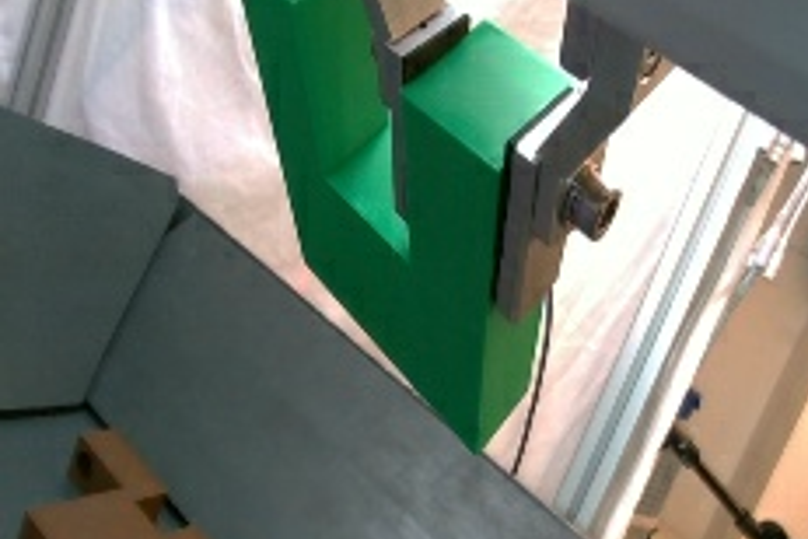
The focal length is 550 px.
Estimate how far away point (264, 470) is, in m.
0.491
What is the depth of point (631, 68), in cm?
9.4
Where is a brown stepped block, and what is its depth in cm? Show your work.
Pixel: (103, 460)
Edge pixels: (74, 452), (162, 485)
Size in the image = sqrt((162 - 74)^2 + (485 - 452)^2) = 94 px
Actual size ≈ 7.3 cm
Depth = focal length * actual size / size in the image = 550 * 7.3 / 94 = 42.7 cm
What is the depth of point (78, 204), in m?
0.529
